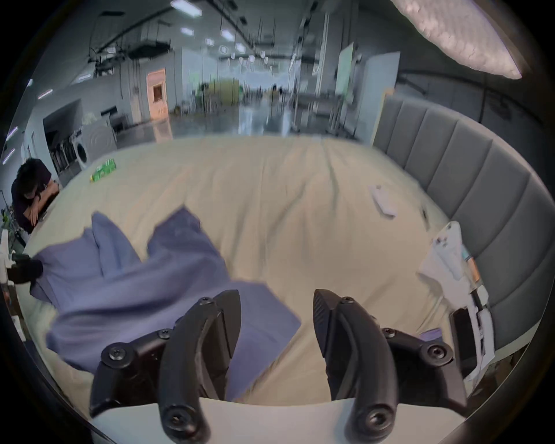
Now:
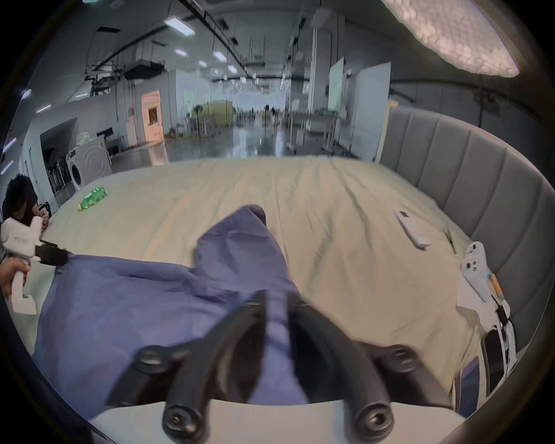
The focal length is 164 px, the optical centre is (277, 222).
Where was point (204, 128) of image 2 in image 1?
[209, 105]
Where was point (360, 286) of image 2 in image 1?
[315, 236]
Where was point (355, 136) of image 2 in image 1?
[360, 120]
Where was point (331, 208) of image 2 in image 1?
[308, 179]
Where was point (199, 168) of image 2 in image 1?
[201, 143]
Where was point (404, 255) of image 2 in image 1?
[367, 221]
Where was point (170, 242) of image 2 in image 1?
[173, 199]
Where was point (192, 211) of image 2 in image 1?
[193, 178]
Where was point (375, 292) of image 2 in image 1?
[328, 243]
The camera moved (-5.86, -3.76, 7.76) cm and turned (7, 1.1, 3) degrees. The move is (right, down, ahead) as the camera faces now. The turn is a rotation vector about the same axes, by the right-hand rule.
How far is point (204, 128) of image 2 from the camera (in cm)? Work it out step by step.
Same point in image 1: (209, 105)
Lens distortion: too large to triangulate
Depth: about 445.0 cm
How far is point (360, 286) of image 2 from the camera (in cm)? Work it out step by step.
Same point in image 1: (315, 236)
Lens distortion: too large to triangulate
Depth: about 21.7 cm
